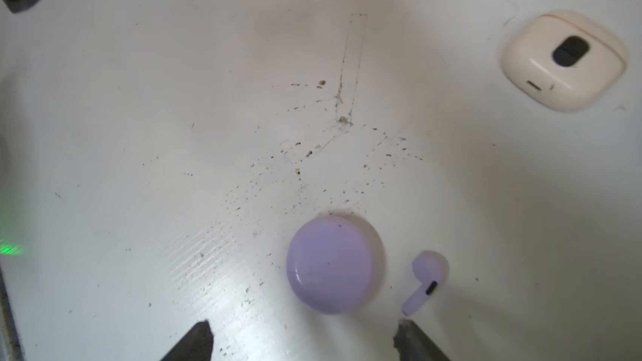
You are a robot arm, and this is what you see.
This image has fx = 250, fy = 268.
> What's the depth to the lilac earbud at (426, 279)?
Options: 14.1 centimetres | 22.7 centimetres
14.1 centimetres
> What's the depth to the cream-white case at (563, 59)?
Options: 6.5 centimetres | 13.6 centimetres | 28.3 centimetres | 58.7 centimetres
13.6 centimetres
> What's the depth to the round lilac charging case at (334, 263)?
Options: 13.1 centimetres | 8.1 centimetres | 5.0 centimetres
13.1 centimetres
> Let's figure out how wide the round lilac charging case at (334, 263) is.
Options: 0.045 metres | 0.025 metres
0.045 metres
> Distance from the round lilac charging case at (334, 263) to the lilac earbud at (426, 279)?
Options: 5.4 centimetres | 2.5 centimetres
5.4 centimetres
